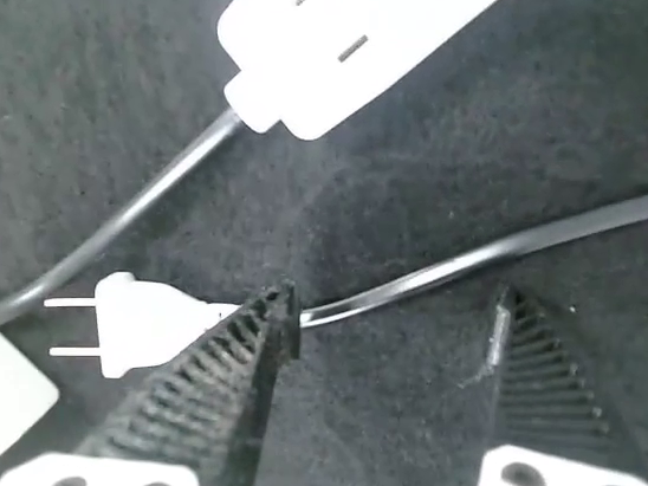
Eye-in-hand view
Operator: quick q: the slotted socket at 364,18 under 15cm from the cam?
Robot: yes
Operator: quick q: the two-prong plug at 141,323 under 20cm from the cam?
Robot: yes
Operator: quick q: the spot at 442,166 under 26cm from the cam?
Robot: yes
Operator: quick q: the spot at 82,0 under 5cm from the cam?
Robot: no
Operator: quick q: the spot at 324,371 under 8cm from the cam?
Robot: no
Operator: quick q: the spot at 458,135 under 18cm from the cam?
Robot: yes
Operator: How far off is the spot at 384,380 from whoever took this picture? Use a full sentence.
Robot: The spot at 384,380 appears at a camera distance of 13.3cm.
